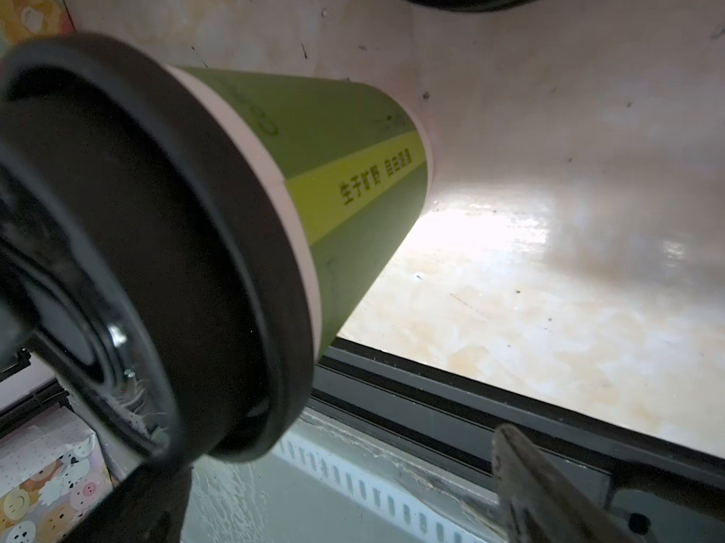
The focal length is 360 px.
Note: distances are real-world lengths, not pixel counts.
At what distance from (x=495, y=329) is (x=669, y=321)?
5.9 cm

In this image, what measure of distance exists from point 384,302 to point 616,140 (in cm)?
11.7

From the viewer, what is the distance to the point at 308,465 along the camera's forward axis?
11.63 inches

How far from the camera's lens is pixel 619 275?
133mm

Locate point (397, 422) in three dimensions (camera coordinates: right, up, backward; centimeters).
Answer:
(2.0, -8.4, -22.3)

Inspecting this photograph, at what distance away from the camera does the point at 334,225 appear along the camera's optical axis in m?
0.07

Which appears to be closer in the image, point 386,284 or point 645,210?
point 645,210

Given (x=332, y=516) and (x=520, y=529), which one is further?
(x=332, y=516)

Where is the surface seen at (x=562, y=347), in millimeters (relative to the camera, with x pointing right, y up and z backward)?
(82, -29, -154)

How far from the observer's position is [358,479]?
0.27 meters

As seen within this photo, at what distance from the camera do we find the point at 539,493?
80 mm

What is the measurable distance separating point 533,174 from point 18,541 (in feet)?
3.00

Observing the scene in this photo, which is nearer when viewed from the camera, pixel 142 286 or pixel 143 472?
pixel 142 286

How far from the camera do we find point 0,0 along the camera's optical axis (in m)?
0.20

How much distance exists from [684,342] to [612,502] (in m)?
0.07

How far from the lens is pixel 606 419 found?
15.8 cm

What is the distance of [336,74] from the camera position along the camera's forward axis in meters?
0.15
